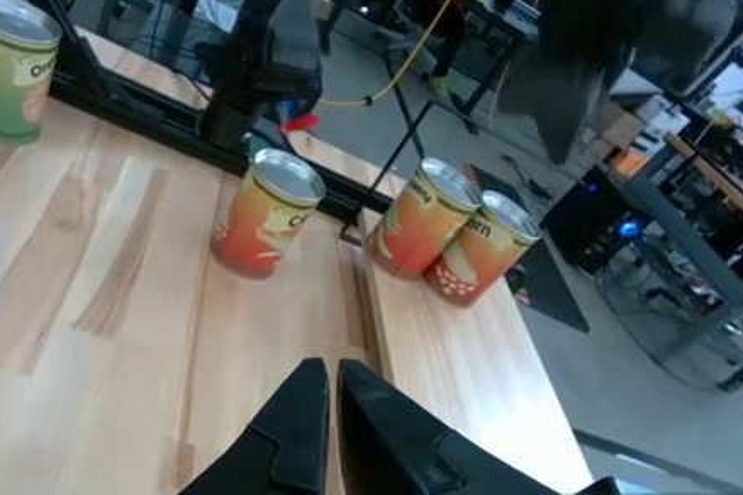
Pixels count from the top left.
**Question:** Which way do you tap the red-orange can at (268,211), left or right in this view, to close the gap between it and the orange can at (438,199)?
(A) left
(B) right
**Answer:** B

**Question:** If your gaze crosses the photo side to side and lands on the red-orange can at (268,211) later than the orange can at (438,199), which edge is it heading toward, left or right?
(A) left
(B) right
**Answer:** A

